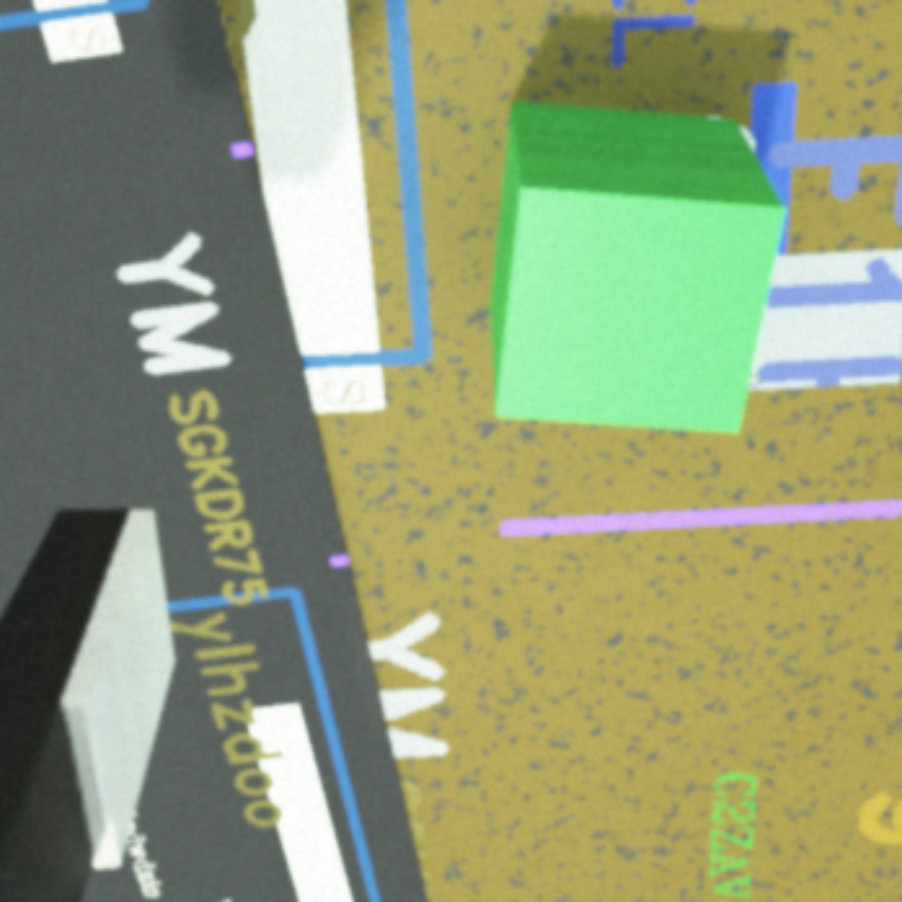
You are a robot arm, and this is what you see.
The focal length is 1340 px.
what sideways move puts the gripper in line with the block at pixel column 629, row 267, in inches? Right 0.5 inches.
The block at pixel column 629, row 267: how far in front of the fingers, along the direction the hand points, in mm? 39 millimeters.
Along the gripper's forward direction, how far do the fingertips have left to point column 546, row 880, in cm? 7.4 centimeters.
